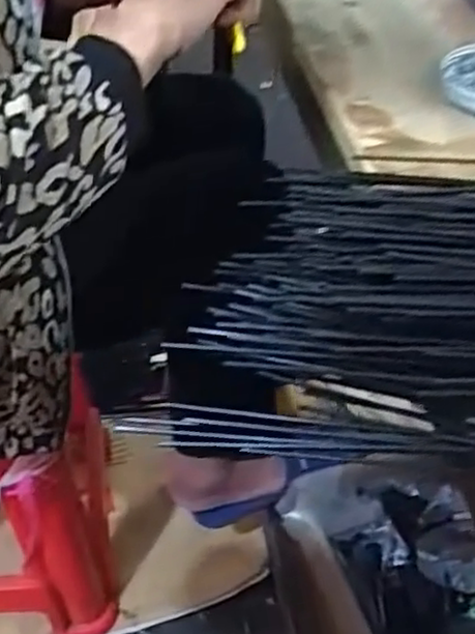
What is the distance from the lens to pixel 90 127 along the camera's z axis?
48.6 cm

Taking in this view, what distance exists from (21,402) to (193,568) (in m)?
0.515

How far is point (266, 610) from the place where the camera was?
42.67 inches

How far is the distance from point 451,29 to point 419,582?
58.9 centimetres

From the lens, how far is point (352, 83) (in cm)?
61.2

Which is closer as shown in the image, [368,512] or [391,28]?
[391,28]

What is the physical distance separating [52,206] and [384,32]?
1.149ft

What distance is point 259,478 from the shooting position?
947 mm

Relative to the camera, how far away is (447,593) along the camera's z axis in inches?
34.43

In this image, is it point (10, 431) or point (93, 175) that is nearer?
point (93, 175)

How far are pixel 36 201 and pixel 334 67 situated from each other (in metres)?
0.283

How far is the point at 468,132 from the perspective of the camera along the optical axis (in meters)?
0.563

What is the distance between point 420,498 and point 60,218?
66.3 cm

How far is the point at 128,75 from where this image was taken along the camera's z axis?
0.541m

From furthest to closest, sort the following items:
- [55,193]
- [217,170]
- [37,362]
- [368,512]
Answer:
[368,512] > [217,170] > [37,362] > [55,193]

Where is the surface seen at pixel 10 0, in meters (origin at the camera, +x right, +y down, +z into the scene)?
(-0.160, -0.219, 0.551)

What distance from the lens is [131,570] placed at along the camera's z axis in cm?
104.1

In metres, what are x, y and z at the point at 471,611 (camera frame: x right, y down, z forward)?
(0.271, 0.341, 0.860)

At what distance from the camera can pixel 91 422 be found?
3.752 ft

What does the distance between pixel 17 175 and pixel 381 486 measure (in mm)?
698

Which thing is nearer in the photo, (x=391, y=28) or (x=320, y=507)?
(x=391, y=28)

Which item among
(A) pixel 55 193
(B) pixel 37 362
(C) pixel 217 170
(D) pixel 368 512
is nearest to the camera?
(A) pixel 55 193

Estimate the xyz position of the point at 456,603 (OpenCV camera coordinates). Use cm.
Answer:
(25.6, 33.4, 86.7)
